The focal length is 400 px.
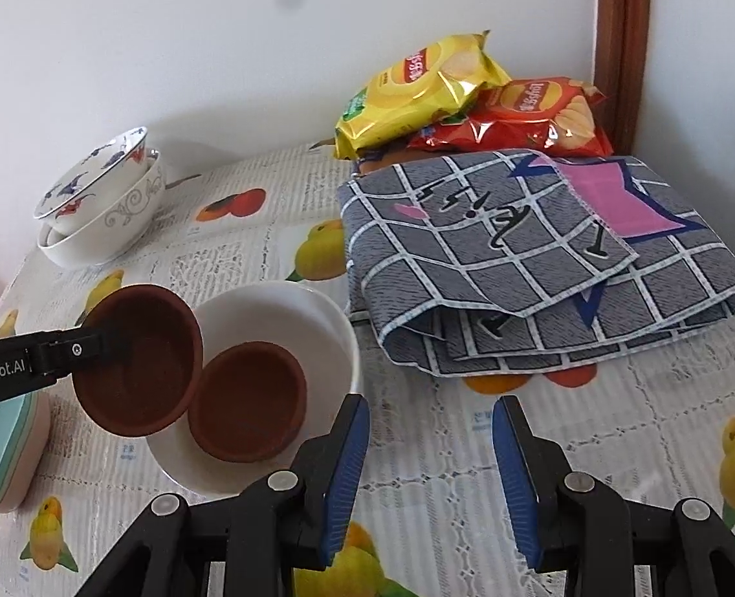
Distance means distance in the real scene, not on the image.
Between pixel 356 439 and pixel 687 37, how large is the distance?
511mm

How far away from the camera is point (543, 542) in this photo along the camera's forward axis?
61 millimetres

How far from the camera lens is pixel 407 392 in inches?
8.80

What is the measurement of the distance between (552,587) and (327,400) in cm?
14.6

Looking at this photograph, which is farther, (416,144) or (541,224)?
(416,144)

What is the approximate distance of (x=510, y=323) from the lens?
217mm

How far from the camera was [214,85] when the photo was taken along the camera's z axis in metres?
0.435

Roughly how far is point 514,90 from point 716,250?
25.6cm

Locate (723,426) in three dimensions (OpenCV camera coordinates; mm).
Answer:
(204, 76, 155)

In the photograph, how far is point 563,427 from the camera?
18.8cm

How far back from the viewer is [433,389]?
0.221 metres

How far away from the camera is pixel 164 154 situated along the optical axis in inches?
19.33

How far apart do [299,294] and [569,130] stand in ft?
0.867

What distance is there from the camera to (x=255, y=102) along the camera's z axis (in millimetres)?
458

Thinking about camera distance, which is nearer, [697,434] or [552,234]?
[697,434]

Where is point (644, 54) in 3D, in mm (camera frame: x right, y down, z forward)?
(338, -323, 348)

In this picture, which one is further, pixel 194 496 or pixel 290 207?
pixel 290 207

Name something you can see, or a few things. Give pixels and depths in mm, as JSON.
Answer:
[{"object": "held bowl", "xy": [139, 359], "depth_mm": 173}, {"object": "folded grey checked cloth", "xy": [527, 259], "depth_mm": 238}, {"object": "white plate", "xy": [288, 311], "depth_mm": 220}, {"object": "red chip bag", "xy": [527, 123], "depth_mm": 313}, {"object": "yellow chip bag", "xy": [424, 91], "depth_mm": 327}]
